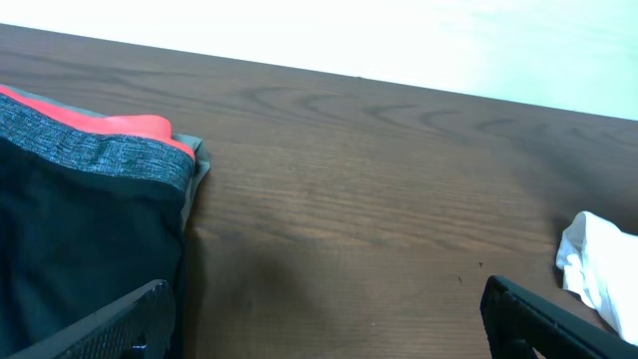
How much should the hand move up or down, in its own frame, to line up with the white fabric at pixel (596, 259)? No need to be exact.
171 mm down.
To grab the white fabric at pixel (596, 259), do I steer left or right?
Right.
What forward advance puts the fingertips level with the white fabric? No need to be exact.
About 219 mm.
